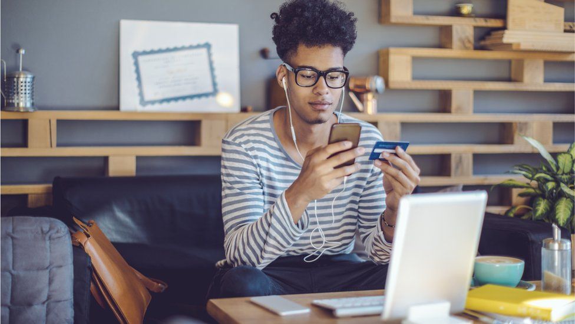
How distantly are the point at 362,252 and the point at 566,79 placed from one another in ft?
5.75

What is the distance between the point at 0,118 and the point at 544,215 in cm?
244

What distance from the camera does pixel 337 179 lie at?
1.57 metres

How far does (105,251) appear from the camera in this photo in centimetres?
202

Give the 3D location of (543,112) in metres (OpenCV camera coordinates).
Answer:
(1.44, -0.28, 3.59)

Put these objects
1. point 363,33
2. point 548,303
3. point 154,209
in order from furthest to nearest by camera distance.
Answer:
point 363,33, point 154,209, point 548,303

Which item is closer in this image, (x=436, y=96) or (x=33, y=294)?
(x=33, y=294)

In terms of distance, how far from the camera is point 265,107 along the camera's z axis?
311 centimetres

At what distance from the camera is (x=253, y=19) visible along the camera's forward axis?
120 inches

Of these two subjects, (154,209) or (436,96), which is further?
(436,96)

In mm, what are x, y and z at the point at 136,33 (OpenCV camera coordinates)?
(-683, -578, 2879)

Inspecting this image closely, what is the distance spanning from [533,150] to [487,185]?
308 millimetres

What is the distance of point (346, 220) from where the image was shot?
2.01m

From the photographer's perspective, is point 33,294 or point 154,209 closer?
point 33,294

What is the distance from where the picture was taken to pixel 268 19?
121 inches

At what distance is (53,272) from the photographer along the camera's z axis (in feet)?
5.57

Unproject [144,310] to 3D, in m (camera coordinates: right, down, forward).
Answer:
(-0.46, 0.48, 2.05)

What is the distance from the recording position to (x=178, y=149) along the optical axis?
114 inches

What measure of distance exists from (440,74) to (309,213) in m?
1.74

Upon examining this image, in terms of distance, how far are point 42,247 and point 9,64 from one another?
134 cm

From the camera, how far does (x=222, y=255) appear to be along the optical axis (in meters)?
2.56

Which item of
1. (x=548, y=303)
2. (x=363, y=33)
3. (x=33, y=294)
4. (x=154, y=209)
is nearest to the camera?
(x=548, y=303)

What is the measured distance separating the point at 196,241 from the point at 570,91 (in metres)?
2.31
